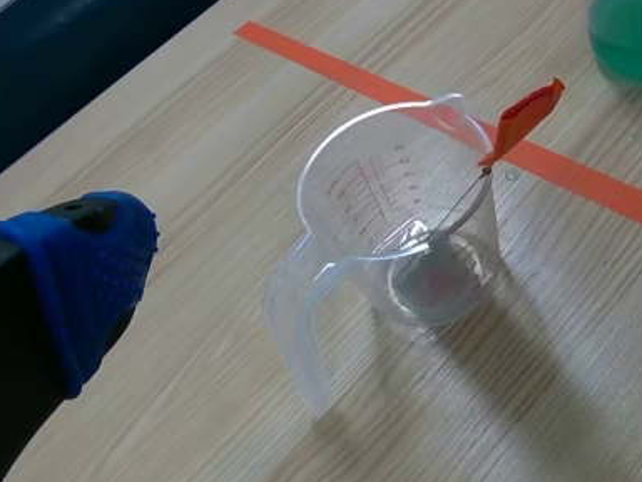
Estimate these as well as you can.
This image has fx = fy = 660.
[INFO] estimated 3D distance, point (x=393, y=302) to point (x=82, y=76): 43.1 cm.
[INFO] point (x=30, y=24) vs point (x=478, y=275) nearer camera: Point (x=478, y=275).
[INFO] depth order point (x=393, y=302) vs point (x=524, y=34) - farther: Point (x=524, y=34).
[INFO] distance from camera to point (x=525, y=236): 35.2 cm.
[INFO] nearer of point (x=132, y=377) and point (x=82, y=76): Point (x=132, y=377).
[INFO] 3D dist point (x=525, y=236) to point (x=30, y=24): 49.2 cm.
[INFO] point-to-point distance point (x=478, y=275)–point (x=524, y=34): 21.6 cm.
